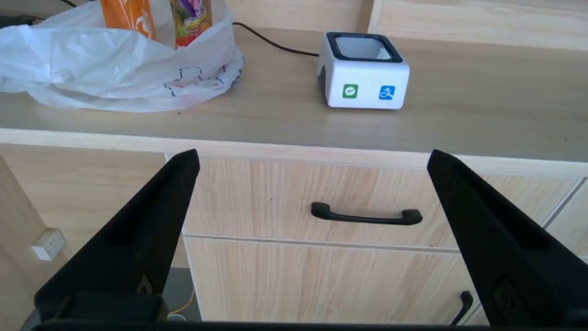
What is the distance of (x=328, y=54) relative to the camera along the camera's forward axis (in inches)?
14.84

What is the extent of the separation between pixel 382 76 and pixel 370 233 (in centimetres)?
19.5

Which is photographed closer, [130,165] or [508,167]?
[508,167]

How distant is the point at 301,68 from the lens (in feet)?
1.625

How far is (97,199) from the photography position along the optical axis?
1.008 m

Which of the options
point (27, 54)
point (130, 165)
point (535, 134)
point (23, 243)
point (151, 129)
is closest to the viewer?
point (27, 54)

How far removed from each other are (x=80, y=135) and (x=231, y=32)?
0.731ft

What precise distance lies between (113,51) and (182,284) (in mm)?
1057

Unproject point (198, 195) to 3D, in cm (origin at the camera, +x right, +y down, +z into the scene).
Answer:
(-11.5, 2.4, 35.8)

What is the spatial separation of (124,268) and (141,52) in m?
0.273

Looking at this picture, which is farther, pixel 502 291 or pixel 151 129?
pixel 151 129

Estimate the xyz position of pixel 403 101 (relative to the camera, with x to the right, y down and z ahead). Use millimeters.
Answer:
(149, -101, 414)

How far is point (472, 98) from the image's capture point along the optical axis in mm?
443

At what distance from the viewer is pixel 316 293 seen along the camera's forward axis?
475 millimetres

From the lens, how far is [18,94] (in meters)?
0.364

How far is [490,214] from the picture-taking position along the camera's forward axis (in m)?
0.091

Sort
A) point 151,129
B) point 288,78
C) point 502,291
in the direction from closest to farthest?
point 502,291 → point 151,129 → point 288,78

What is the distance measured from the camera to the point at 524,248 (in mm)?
83

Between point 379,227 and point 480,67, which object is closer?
point 379,227

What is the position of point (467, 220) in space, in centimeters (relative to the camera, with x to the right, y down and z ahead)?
(5.8, 1.5, 10.2)

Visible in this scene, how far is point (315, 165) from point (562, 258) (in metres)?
0.254

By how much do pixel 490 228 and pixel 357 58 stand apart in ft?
1.025

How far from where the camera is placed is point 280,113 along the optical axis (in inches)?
14.26
